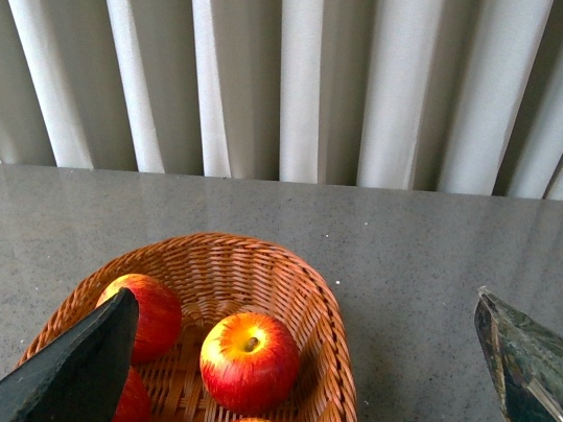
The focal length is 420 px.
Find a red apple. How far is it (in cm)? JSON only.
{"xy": [250, 358], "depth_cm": 28.7}
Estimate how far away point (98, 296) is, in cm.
37.2
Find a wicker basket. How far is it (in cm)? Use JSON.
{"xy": [221, 275], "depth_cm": 43.5}
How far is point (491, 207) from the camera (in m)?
0.628
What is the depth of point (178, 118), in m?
0.693
